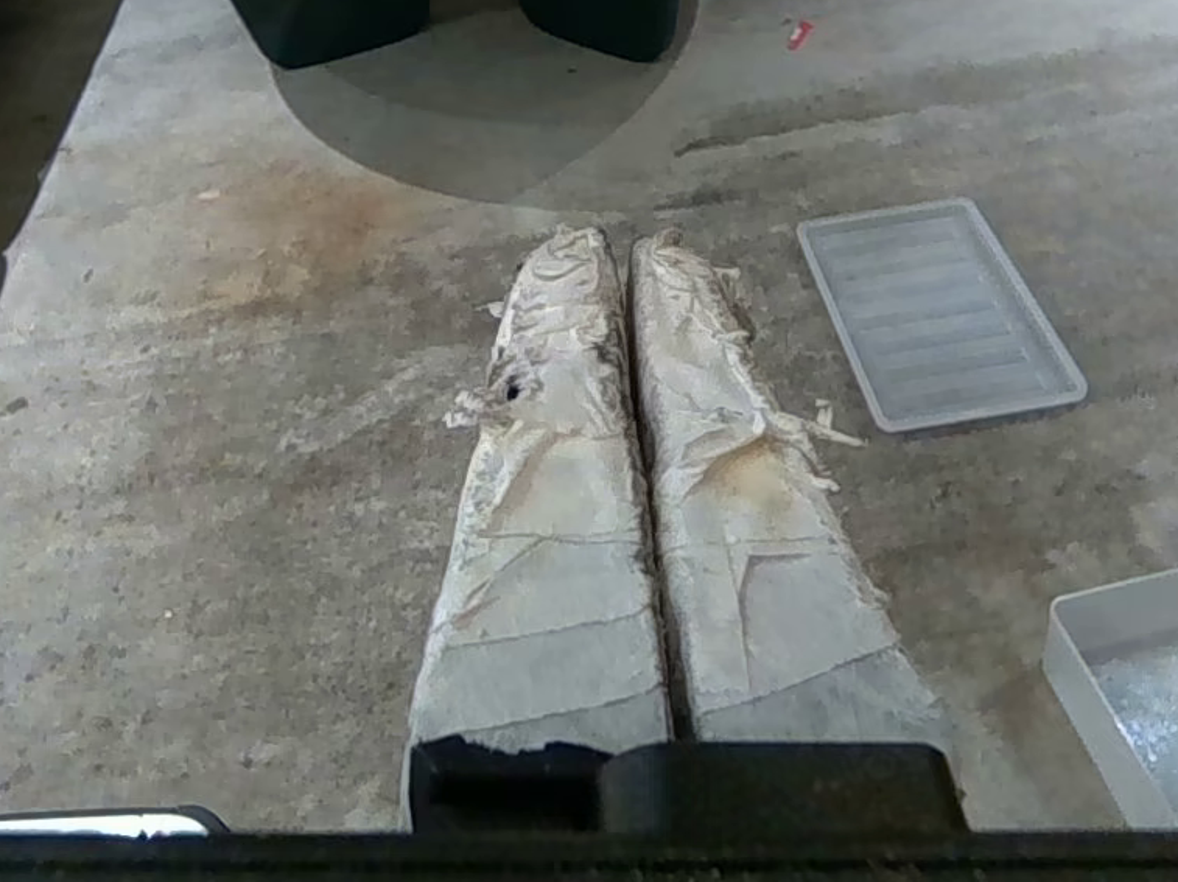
the ribbed panel span across (millimetres)	189
depth of the ribbed panel (millimetres)	953
